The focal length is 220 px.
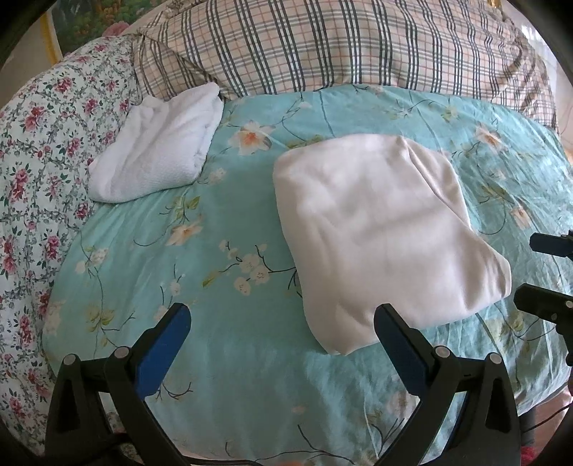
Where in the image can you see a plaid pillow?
(340, 46)

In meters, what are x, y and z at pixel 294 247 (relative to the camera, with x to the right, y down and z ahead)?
(0.013, 0.007, 0.221)

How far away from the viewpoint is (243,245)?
11.45 inches

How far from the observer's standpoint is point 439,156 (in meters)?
0.271

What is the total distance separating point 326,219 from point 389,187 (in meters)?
0.106

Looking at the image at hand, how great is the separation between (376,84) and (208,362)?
658 millimetres

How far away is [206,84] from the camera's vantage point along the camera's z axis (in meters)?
0.452

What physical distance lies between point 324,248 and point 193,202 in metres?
0.265

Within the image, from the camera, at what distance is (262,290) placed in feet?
0.818

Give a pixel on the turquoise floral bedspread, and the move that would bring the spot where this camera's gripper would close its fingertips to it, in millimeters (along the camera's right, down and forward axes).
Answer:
(229, 322), offset (-58, 56, 100)

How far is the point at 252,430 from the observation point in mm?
156

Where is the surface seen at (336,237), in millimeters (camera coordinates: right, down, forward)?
(51, -3, 202)

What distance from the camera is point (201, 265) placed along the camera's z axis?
28.3 cm

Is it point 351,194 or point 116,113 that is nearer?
point 351,194

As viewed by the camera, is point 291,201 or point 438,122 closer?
point 291,201

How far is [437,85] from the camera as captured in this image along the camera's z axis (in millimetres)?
375

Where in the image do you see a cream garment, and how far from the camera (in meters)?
(380, 236), 0.202 meters

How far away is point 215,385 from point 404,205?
29.0cm

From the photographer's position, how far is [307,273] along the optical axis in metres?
0.197

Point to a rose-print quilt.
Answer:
[39,161]

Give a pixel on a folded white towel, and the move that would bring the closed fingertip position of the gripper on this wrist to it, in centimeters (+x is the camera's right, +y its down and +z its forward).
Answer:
(161, 154), offset (-23.9, -20.5, 23.8)

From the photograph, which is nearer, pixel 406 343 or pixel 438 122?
pixel 406 343
